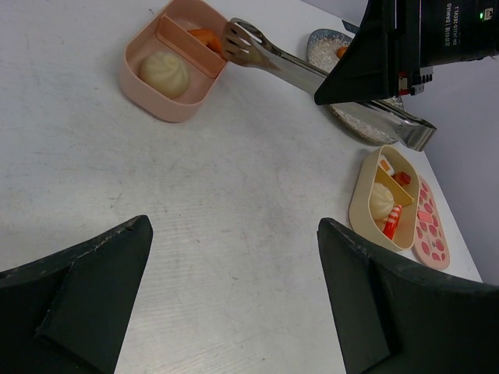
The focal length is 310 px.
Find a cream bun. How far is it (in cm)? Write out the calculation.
Location: (164, 72)
Edge pixels: (145, 57), (188, 87)
Size in the image = √((188 − 145)² + (87 − 57)²) = 52 px
True size ≈ 5.9 cm
Distance from the camera = focal length × true size ÷ size in the image = 310 × 5.9 ÷ 52 = 35.2 cm
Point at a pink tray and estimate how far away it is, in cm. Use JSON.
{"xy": [148, 101], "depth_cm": 34.4}
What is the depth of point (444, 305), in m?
0.055
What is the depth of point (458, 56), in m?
0.236
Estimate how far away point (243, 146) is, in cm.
41.4
